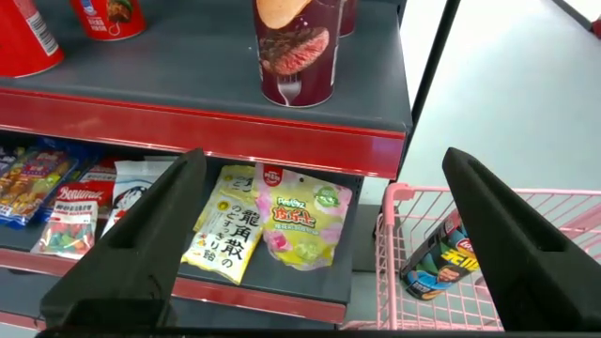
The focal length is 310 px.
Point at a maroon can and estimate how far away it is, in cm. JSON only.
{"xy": [297, 23], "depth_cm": 20.1}
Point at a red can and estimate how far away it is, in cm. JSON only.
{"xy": [111, 18], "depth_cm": 32.9}
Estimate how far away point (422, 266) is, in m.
0.437
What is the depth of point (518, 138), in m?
1.829
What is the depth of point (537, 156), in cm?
174.6
